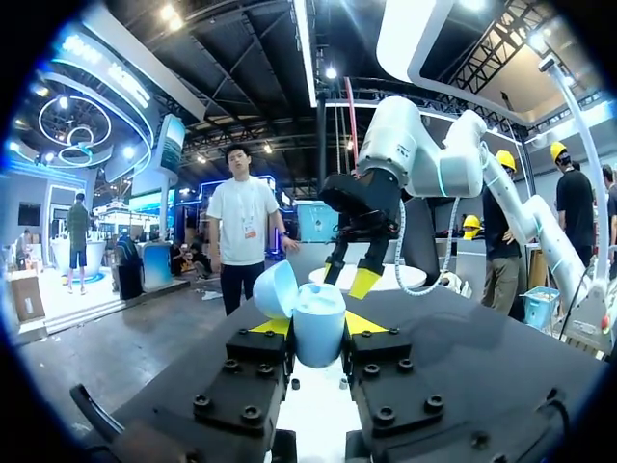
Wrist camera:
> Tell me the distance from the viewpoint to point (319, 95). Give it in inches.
107.4 in
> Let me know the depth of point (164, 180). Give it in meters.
2.780 m
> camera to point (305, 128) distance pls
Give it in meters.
4.775 m
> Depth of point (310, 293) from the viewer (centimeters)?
9.7 cm
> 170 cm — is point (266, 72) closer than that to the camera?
nope
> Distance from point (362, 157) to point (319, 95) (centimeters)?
324.0 cm
